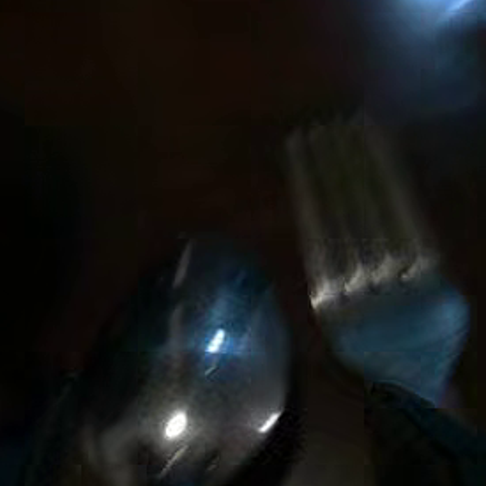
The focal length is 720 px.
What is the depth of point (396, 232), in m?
0.15
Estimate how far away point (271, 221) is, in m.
0.16
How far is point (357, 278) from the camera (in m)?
0.15
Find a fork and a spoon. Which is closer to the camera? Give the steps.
Fork: at (368, 253), depth ≈ 14.9 cm
Spoon: at (191, 359), depth ≈ 12.0 cm
Comparison: 12.0 < 14.9
Answer: spoon
